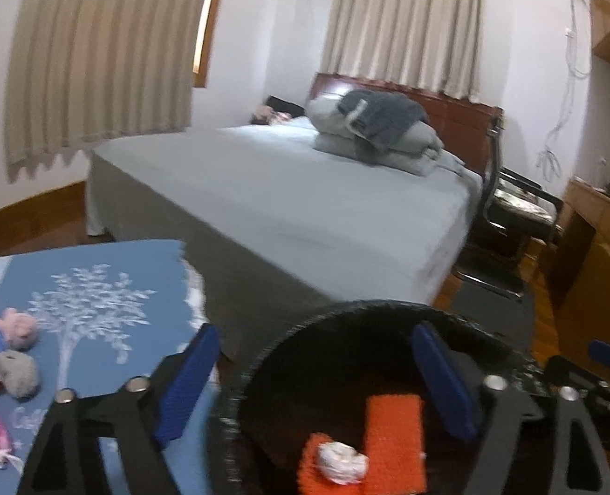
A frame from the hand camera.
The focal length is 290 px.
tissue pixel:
344,464
